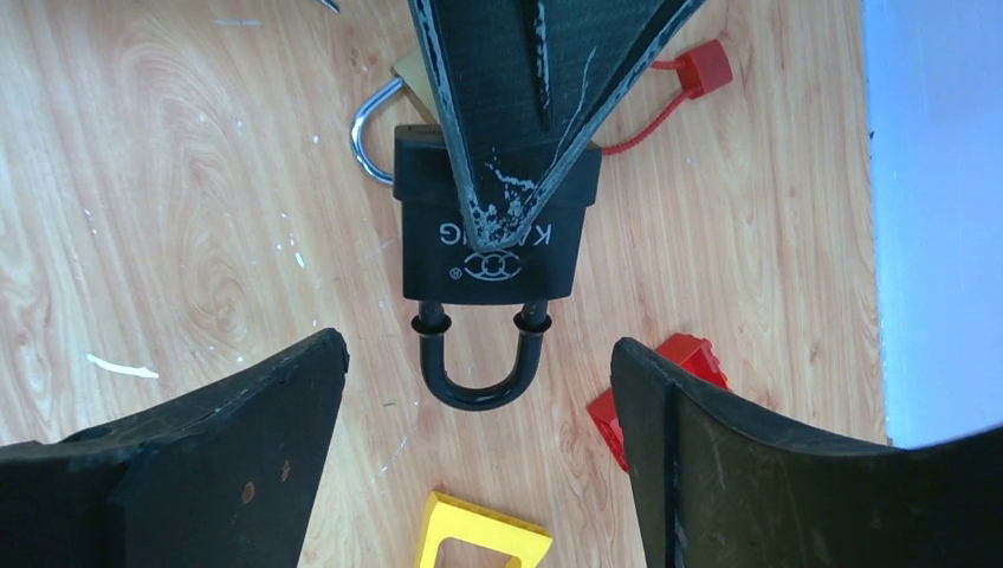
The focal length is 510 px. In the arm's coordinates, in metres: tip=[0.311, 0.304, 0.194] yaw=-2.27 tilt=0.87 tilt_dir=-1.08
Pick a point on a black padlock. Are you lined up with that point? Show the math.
Black padlock: at (491, 282)
Going straight down, the gripper lands at: (450, 329)
Offset right in the picture ≈ 0.004 m
Offset up in the picture ≈ 0.018 m
Picture right, in the arm's axes = (cos(yaw), sin(yaw)) = (cos(-2.27), sin(-2.27)) = (-0.644, -0.765)
Picture up, in the arm's axes = (-sin(yaw), cos(yaw)) = (0.765, -0.644)
Move = offset right × picture right + offset up × picture up = 0.004 × (-0.644, -0.765) + 0.018 × (0.765, -0.644) = (0.011, -0.015) m
New position = tip + move = (0.311, 0.304) + (0.011, -0.015) = (0.322, 0.289) m
Distance to move = √(0.011² + (-0.015)²) = 0.019 m
Lined up (within 0.02 m)? 0.019 < 0.02, so yes
